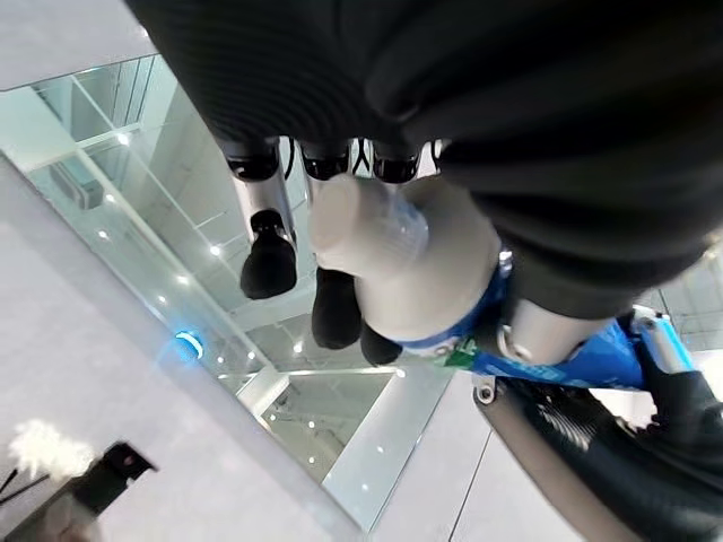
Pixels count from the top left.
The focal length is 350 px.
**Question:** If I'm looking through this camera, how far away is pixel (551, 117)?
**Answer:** 4.6 cm.

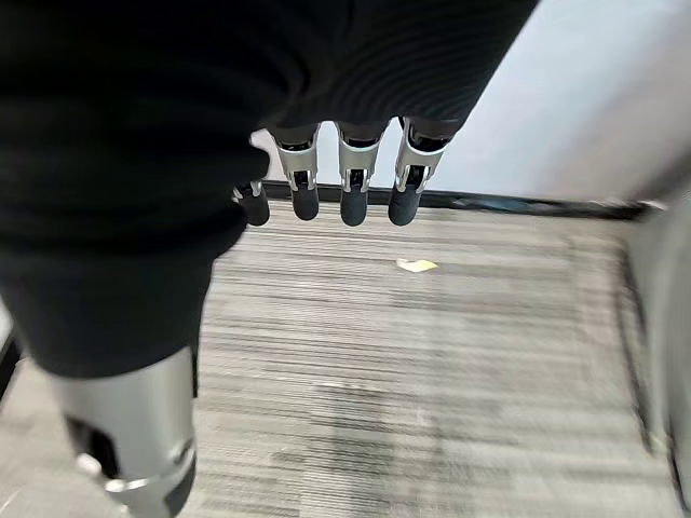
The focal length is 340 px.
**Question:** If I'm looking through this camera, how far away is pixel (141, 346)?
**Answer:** 6.2 cm.

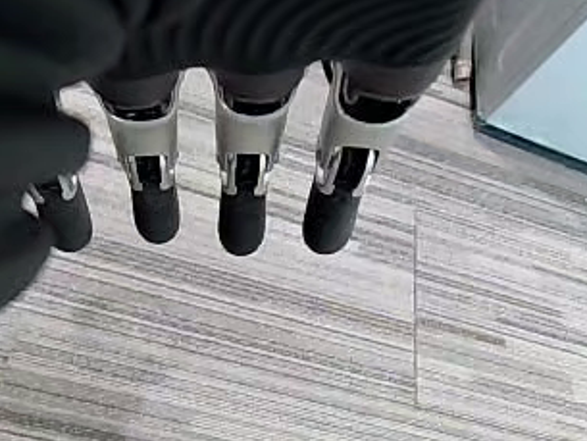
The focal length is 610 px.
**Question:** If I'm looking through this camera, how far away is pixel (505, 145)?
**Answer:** 99.4 cm.

